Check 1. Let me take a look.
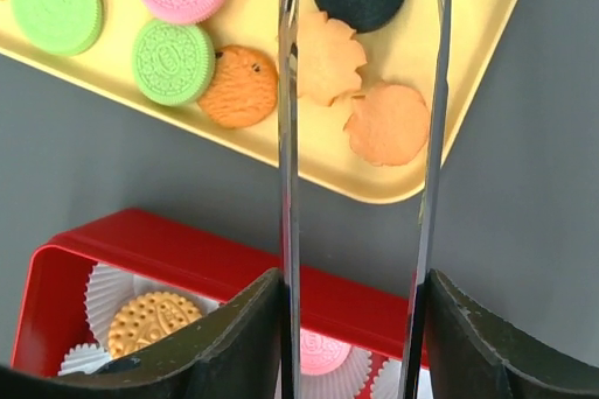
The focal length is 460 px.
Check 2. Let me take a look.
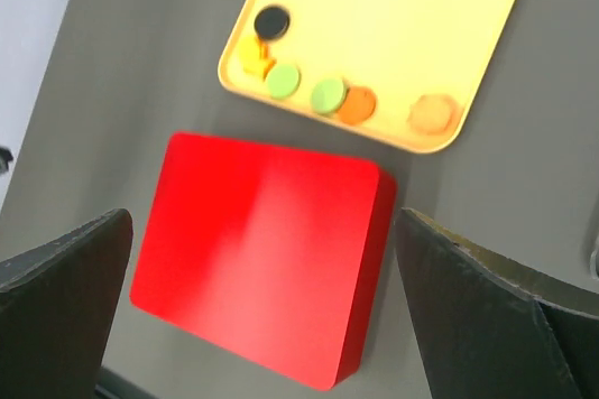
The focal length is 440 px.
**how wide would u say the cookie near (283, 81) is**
4.2 cm

